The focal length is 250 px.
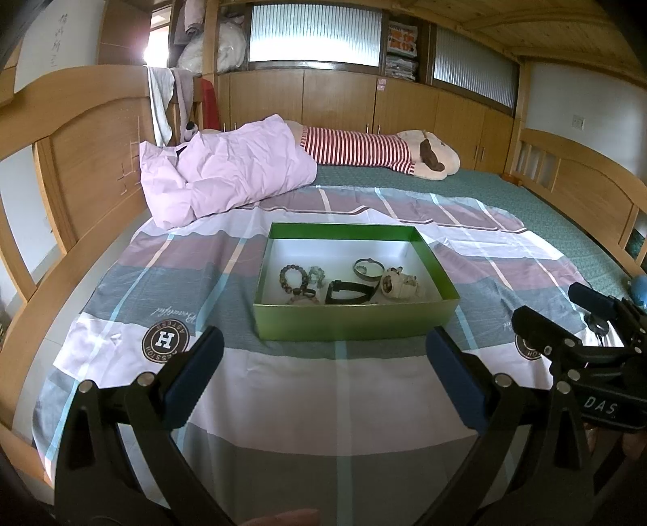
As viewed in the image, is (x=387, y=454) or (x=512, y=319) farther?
(x=387, y=454)

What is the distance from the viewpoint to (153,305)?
34.1cm

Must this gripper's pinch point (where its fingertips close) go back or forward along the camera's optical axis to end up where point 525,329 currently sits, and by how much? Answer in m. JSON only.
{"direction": "back", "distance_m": 0.025}

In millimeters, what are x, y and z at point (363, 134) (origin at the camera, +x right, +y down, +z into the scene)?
(189, -585, 1080)

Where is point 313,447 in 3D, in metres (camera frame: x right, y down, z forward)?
(-0.011, 0.199, 0.204)

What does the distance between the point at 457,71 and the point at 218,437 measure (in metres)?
1.80

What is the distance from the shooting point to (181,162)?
0.59m

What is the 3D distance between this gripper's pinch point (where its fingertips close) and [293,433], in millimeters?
179

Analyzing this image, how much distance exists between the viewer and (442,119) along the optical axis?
1169 millimetres

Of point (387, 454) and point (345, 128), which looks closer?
point (387, 454)

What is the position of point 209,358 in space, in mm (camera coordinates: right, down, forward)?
(-49, 43, 93)

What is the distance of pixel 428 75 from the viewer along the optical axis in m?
1.05

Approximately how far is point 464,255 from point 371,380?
0.39 m

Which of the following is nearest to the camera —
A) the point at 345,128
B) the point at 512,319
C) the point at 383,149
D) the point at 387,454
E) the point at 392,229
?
the point at 512,319

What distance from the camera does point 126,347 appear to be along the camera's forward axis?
0.27 m

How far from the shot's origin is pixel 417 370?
0.939ft

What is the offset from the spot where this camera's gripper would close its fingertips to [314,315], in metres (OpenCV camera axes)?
(-0.011, 0.035, 0.159)

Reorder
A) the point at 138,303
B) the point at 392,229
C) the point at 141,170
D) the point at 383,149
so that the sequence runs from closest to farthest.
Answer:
the point at 138,303 → the point at 392,229 → the point at 141,170 → the point at 383,149

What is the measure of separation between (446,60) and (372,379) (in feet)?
5.34

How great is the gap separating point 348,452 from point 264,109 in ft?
4.42

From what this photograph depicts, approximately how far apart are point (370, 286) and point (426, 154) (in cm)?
86.2

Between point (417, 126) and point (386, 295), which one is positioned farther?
point (417, 126)

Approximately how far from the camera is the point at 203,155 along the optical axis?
597 mm

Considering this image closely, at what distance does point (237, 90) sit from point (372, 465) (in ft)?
4.68

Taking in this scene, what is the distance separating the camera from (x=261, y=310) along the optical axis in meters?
0.28

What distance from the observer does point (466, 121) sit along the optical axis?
3.847ft

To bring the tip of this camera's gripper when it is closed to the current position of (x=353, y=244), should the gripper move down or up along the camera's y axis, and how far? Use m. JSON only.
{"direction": "up", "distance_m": 0.059}
